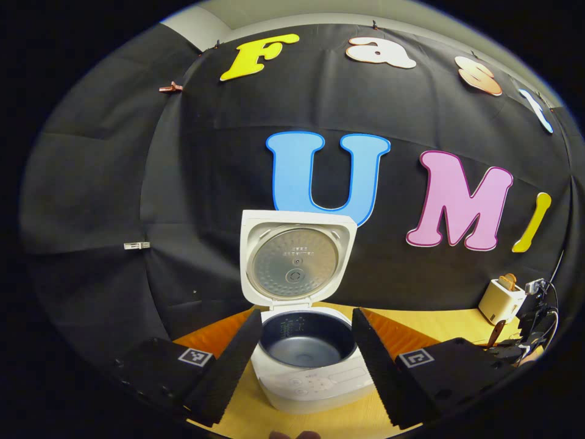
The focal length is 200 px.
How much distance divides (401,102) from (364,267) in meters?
0.568

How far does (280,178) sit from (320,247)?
260mm

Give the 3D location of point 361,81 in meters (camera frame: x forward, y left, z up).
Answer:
(0.406, -0.187, 0.462)

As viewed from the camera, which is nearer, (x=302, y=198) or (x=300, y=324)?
(x=300, y=324)

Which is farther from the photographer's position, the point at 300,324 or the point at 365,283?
the point at 365,283

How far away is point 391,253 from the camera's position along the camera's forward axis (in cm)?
50.3

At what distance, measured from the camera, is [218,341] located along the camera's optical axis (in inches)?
3.50

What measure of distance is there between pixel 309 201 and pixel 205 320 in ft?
2.368

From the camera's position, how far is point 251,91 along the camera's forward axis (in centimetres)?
50.4

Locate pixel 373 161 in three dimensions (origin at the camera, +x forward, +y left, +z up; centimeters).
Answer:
(45.1, -20.5, 17.3)

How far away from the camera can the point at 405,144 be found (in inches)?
16.28

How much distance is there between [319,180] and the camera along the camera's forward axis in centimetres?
51.1

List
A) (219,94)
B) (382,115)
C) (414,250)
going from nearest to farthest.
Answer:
(382,115) < (414,250) < (219,94)

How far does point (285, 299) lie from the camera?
42.6 centimetres

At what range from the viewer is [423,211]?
437mm

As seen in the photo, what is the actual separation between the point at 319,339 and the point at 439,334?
0.426 metres

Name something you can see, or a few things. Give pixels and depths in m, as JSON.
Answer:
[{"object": "open rice cooker", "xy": [309, 347], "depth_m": 0.384}]

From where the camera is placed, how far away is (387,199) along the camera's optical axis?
0.467 metres
